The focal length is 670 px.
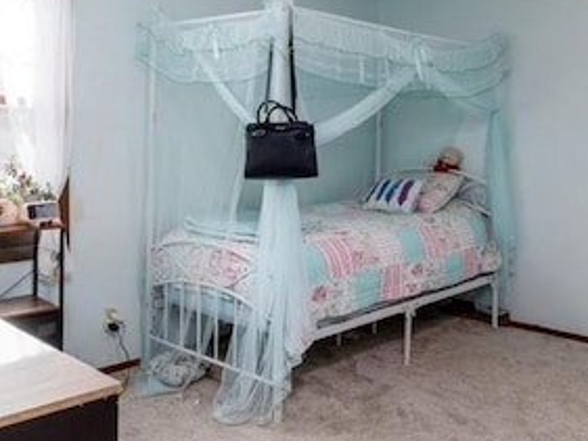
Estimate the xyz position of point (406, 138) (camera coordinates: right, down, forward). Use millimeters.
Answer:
(925, -669, 5385)

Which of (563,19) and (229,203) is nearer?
(229,203)

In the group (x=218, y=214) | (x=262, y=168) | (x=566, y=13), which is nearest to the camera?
(x=262, y=168)

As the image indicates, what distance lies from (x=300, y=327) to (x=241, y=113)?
1.08 m

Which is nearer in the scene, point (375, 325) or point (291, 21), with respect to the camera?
point (291, 21)

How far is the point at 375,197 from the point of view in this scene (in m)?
4.79

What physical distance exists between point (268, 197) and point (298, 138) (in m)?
0.32

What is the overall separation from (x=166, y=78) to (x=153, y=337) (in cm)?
150

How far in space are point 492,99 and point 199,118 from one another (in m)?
2.18

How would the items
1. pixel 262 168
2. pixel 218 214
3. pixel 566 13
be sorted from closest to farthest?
pixel 262 168 → pixel 218 214 → pixel 566 13

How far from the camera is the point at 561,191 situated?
4.57m

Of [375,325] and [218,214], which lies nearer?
[218,214]

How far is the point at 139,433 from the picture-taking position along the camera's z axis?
323 centimetres

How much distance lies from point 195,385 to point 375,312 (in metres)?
1.05

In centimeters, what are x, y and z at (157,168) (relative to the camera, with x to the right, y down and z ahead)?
(-79, -32, 400)

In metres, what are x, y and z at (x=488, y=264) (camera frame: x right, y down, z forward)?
(1.34, 0.29, 4.61)

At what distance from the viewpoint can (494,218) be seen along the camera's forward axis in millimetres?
4732

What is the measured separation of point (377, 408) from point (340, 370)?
55 cm

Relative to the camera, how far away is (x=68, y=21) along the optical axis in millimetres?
3552

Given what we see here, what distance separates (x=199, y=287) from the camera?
361 centimetres

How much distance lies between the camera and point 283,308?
10.6ft

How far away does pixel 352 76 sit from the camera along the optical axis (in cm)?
360

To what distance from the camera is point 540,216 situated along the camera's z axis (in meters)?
4.70
